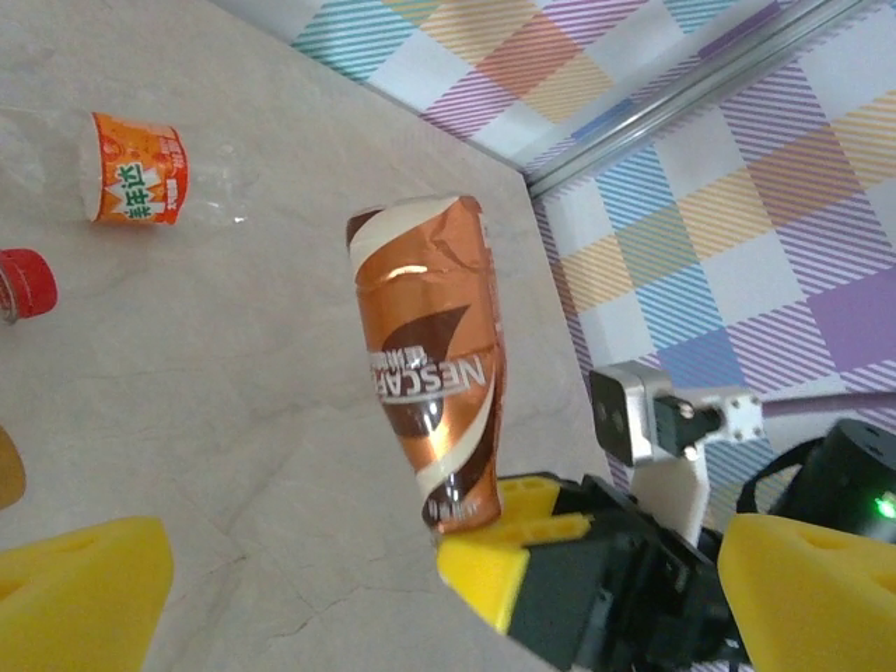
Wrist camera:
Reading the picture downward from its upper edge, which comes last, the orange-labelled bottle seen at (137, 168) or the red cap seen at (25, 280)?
the red cap

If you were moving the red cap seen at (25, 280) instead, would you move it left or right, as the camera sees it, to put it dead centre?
right

